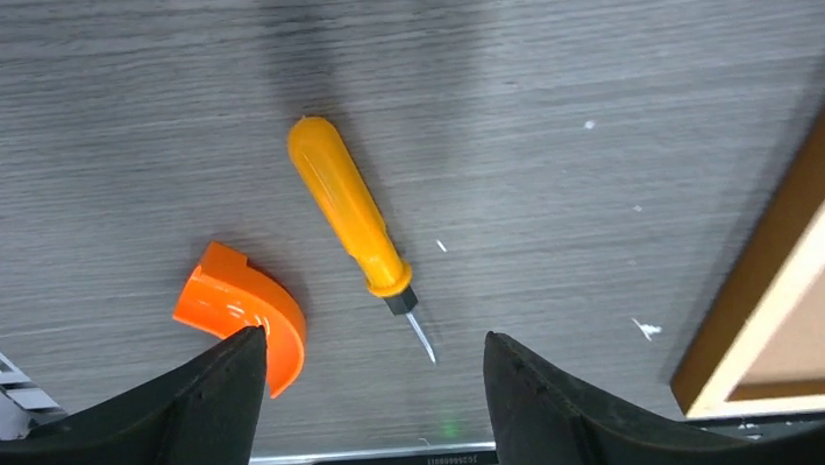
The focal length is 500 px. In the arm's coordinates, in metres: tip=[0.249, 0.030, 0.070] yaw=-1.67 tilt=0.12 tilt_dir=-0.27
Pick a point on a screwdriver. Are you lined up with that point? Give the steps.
Screwdriver: at (350, 209)
Spot straight below the gripper: (372, 247)
Gap right in the picture ~ -0.008 m
Gap up in the picture ~ 0.016 m
Picture right, in the arm's axes = (cos(yaw), sin(yaw)) = (cos(-1.67), sin(-1.67)) = (-0.099, -0.995)
Picture up, in the arm's axes = (-sin(yaw), cos(yaw)) = (0.995, -0.099)
Move = gap right * picture right + gap up * picture up = -0.008 * (-0.099, -0.995) + 0.016 * (0.995, -0.099) = (0.017, 0.006) m
Target = tip + move = (0.249, 0.030) + (0.017, 0.006) = (0.266, 0.036) m
Length of the move = sqrt(0.017**2 + 0.006**2) = 0.018 m
Lined up (within 0.02 m)? 0.018 < 0.02, so yes
